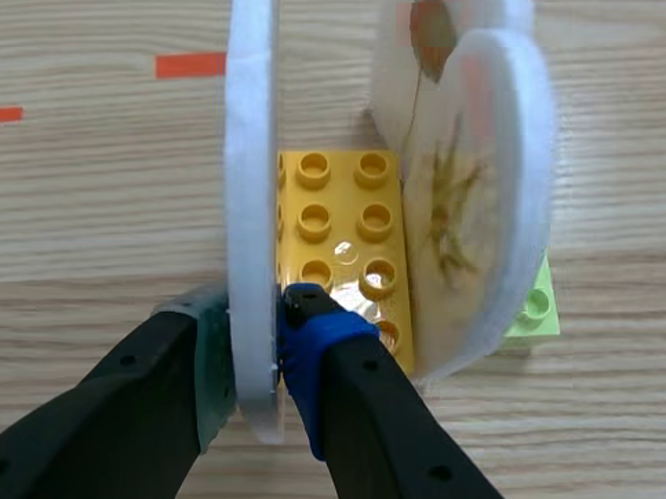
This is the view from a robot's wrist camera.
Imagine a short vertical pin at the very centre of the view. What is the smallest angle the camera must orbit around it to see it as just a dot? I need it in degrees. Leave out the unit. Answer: 21
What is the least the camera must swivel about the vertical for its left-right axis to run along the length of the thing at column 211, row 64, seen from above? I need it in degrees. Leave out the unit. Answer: 0
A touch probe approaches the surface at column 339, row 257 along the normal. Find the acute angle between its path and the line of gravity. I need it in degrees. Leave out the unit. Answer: 3
